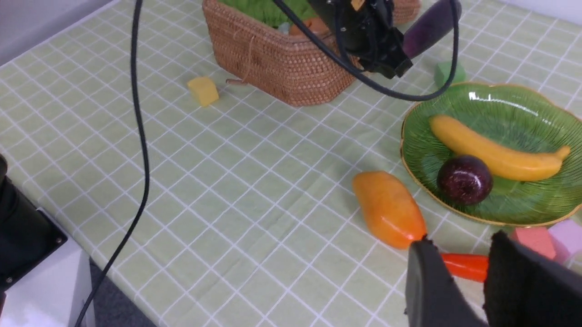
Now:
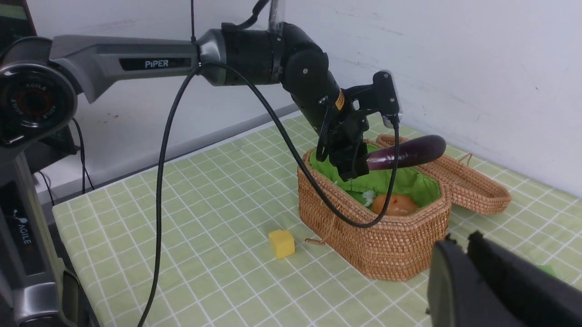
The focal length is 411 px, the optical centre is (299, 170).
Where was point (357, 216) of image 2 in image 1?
[272, 42]
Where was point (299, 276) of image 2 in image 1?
[227, 118]
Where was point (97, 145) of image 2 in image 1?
out of view
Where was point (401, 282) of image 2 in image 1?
[325, 103]
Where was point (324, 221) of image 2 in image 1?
[242, 59]
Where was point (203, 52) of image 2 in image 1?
moved
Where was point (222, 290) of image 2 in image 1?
[152, 146]
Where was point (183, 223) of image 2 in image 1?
[93, 91]
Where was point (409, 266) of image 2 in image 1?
[331, 86]
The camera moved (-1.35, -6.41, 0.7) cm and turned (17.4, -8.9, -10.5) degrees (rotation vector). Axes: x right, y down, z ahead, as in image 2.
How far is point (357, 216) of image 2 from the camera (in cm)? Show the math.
In image 1: (272, 42)
Lens distortion: small
With the camera's turn undone = (272, 42) rotated by (-17.4, 8.9, 10.5) degrees = (348, 173)
Disparity in y = 173 - 216 = -43 px
Pixels from centre = 173 - 170 = 3 px
Depth = (focal length · move down - pixels from centre · move ahead) / disparity = (411 · (-6.41) - 3 · 0.7) / (-43) = (-2634.51 - 2.1) / (-43) = -2636.61 / (-43) = 61.3 cm
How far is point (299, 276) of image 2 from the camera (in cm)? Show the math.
In image 1: (227, 118)
Lens distortion: small
With the camera's turn undone = (227, 118) rotated by (-17.4, 8.9, 10.5) degrees = (291, 237)
Disparity in y = 237 - 276 = -39 px
Pixels from centre = 237 - 170 = 67 px
Depth = (focal length · move down - pixels from centre · move ahead) / disparity = (411 · (-6.41) - 67 · 0.7) / (-39) = (-2634.51 - 46.9) / (-39) = -2681.41 / (-39) = 68.8 cm
